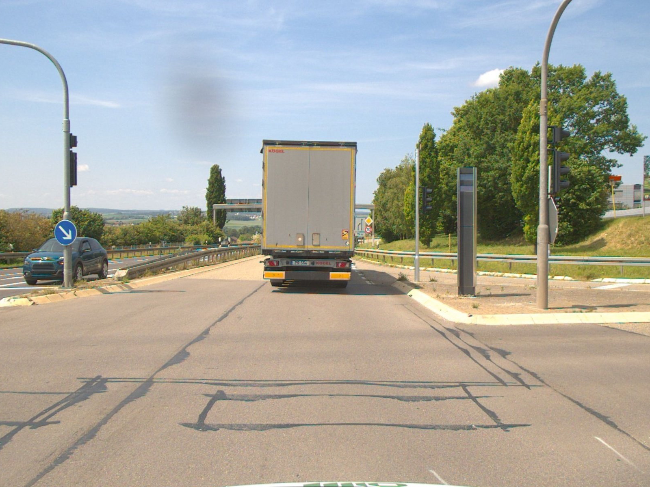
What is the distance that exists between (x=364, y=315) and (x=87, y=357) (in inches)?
240

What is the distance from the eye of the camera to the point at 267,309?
1380cm

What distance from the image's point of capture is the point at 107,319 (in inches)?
464

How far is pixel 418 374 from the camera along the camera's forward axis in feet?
24.5

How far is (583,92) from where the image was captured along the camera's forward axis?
156 ft

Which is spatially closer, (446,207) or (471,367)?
(471,367)

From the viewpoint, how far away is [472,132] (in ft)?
165

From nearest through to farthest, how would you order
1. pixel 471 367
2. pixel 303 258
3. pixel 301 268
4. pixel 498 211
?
1. pixel 471 367
2. pixel 301 268
3. pixel 303 258
4. pixel 498 211

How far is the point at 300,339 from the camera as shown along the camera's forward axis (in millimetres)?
9834

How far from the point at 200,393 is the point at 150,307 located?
25.7 ft

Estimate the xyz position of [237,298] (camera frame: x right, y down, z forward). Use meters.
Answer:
(-2.15, 1.29, 16.04)

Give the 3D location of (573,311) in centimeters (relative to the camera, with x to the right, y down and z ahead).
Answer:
(479, 126, 1271)

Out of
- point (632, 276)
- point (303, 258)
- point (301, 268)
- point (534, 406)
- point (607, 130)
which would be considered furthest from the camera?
point (607, 130)

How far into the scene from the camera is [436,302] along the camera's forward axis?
14.8 meters

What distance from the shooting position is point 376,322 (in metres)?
11.9

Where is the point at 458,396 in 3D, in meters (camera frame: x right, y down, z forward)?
(1.32, 1.44, 6.48)

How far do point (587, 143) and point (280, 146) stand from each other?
3908 cm

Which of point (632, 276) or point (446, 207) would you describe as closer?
point (632, 276)

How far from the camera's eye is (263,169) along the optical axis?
17.1m

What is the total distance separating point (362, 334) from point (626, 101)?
45.5m

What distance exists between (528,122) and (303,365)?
2978 centimetres

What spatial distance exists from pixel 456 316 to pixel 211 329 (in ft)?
15.2

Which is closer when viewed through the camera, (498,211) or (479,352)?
(479,352)
